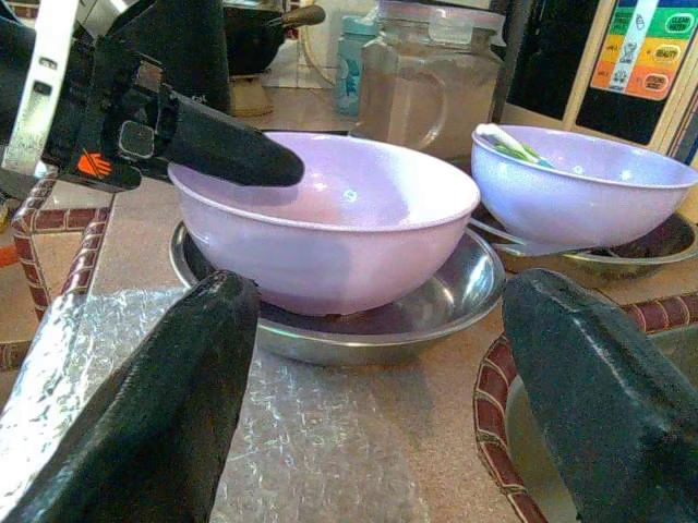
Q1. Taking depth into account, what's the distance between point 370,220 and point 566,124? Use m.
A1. 0.252 meters

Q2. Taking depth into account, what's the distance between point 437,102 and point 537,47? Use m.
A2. 0.124 meters

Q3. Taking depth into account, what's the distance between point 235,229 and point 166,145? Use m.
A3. 0.054 meters

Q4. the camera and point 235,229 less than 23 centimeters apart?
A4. Yep

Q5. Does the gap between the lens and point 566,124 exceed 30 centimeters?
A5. Yep

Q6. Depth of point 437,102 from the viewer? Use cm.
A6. 40.7 centimeters

